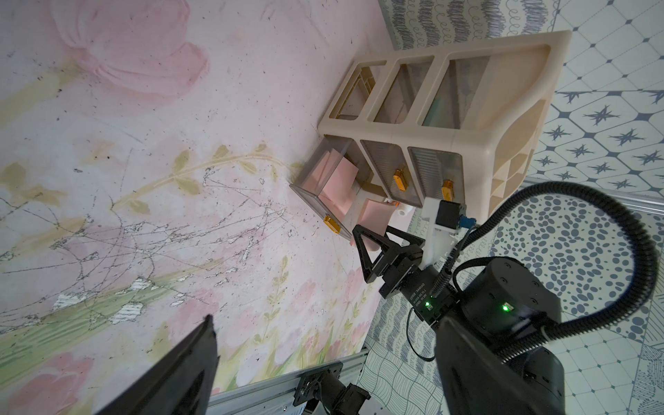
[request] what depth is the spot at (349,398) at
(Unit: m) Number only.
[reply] 0.534
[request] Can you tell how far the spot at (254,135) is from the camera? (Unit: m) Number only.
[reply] 0.314
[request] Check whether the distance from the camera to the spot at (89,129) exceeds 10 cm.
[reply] Yes
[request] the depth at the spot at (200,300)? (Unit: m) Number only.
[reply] 0.311
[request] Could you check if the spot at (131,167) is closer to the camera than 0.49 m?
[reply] Yes
